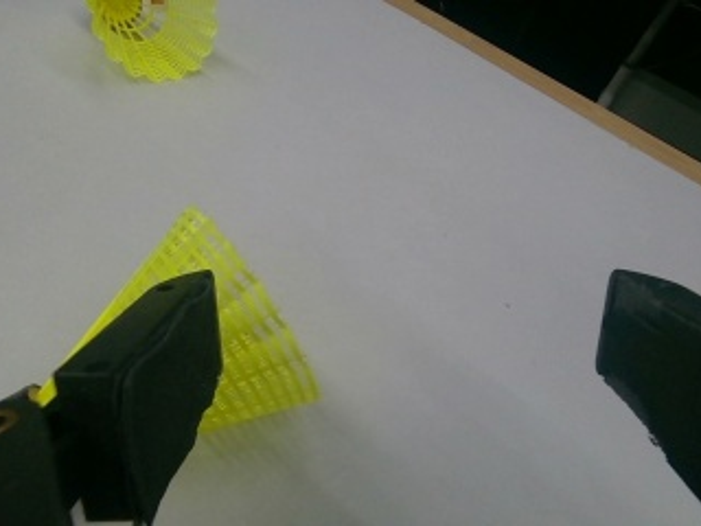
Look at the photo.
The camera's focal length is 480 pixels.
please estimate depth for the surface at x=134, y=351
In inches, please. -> about 2.6 inches
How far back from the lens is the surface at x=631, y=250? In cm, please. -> about 25.9 centimeters
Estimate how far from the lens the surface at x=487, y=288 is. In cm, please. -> about 21.2 centimeters
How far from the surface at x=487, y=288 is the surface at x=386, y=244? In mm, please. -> about 49 millimeters
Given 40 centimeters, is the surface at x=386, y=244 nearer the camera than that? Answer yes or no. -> yes
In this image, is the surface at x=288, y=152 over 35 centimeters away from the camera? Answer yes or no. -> no
